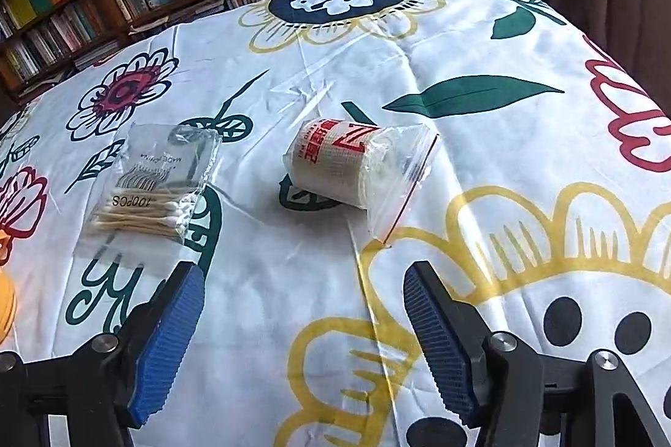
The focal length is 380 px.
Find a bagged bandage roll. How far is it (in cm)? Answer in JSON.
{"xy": [363, 166], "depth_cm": 15.5}
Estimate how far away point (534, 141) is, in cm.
17.3
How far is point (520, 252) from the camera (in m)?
0.138
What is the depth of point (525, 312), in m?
0.120
